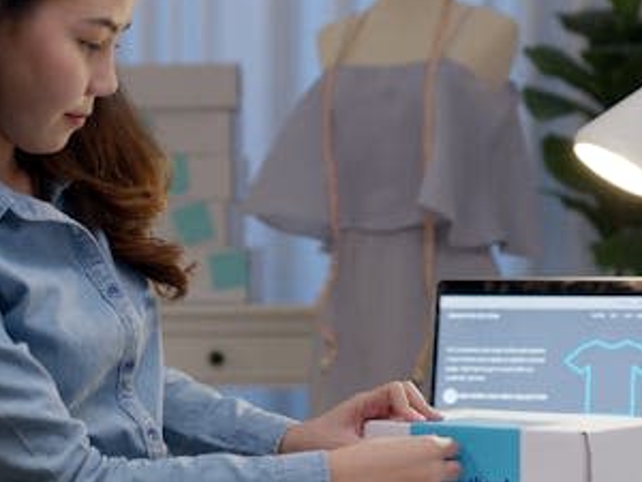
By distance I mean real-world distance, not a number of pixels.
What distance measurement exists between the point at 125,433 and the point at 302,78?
2569 mm

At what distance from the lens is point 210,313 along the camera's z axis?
12.4 ft

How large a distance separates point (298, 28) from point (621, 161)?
212 centimetres

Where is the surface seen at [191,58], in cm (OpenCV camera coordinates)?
(-29, -41, 422)

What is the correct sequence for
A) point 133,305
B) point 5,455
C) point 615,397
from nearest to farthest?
1. point 5,455
2. point 133,305
3. point 615,397

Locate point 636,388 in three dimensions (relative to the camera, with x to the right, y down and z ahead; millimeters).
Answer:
(383, 180, 2238)

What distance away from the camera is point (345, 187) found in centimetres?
350

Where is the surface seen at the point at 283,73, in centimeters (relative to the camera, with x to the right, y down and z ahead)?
(-8, -38, 418)

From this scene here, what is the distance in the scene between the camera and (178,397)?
1.92 metres

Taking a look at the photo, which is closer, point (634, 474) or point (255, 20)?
point (634, 474)

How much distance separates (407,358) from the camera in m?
3.44

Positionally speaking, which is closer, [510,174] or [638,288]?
[638,288]

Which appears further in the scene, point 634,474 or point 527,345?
point 527,345

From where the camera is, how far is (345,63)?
11.6 feet

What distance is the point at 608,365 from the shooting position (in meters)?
2.25

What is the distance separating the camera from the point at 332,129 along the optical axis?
3.50 metres

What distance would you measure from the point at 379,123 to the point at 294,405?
97 centimetres

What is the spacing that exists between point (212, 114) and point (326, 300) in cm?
60

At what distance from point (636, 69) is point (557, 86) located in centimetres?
44

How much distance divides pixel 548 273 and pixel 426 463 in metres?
2.45

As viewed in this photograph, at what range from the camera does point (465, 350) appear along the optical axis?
92.1 inches

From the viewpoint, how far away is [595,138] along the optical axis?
2.14m

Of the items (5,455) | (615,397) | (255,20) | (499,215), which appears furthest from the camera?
(255,20)
